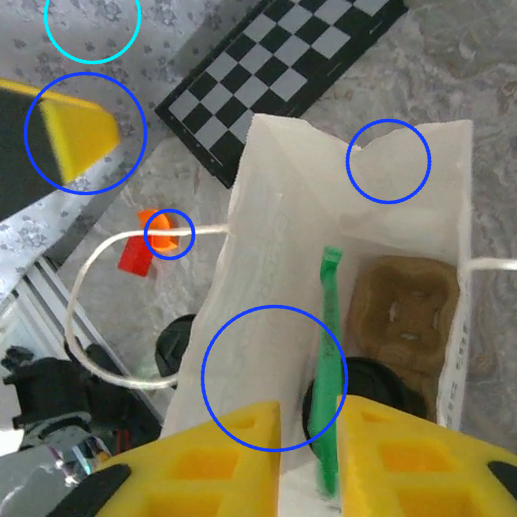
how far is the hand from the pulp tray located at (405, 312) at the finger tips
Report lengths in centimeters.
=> Measured from the fingertips, the pulp tray located at (405, 312) is 36.4 cm away.
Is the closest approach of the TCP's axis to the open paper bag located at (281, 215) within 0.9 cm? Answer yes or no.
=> no
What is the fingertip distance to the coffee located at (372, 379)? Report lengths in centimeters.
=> The gap from the gripper tips to the coffee located at (372, 379) is around 24.4 cm.
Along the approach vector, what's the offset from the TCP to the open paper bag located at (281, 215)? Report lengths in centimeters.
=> The approach depth from the fingertips to the open paper bag located at (281, 215) is about 17.6 cm.
